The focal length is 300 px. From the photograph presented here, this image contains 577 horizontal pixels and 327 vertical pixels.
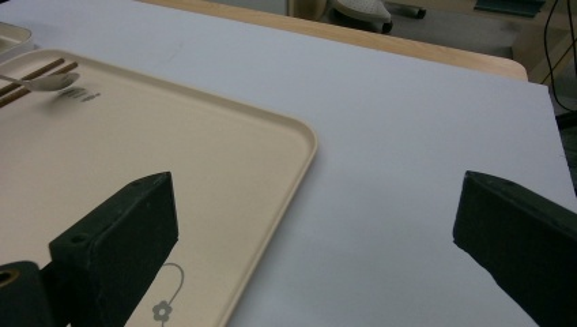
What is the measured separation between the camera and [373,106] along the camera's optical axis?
31.2 centimetres

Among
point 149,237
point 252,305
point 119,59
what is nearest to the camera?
point 149,237

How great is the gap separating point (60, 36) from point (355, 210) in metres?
0.464

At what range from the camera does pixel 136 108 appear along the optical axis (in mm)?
303

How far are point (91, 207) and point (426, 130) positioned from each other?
0.300 meters

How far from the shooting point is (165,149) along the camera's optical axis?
266 mm

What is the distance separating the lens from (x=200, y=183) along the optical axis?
9.48 inches

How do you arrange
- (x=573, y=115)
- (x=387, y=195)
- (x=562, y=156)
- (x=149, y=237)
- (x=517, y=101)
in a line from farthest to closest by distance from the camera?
(x=573, y=115), (x=517, y=101), (x=562, y=156), (x=387, y=195), (x=149, y=237)

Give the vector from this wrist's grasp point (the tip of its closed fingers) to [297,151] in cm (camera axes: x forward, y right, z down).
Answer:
(15.2, 0.0, -1.7)

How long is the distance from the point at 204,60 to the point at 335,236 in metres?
0.277

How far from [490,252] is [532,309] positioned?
0.049ft

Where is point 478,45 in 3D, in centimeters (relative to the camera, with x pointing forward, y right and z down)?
(162.8, 105.6, -65.2)

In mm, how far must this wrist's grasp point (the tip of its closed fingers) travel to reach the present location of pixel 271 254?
110

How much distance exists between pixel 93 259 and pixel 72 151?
0.846ft

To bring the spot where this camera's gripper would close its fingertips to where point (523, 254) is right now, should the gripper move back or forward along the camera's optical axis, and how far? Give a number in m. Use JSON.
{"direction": "back", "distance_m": 0.042}

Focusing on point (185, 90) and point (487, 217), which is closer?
point (487, 217)

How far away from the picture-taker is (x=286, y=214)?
226 mm

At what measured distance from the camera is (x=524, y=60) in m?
1.407

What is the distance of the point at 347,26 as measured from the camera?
175.6 centimetres

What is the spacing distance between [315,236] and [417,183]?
0.101 m

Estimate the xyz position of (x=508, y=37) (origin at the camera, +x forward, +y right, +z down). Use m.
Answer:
(1.694, 1.272, -0.726)

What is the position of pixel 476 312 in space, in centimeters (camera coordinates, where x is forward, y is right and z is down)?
(18.1, 11.6, 9.2)

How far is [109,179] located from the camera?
243mm

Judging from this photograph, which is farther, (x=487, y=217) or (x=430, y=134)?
(x=430, y=134)

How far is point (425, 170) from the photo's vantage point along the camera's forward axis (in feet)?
0.837

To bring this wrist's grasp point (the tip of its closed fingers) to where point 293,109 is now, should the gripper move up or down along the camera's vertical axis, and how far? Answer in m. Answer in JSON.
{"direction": "up", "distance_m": 0.062}

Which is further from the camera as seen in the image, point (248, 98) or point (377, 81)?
point (377, 81)
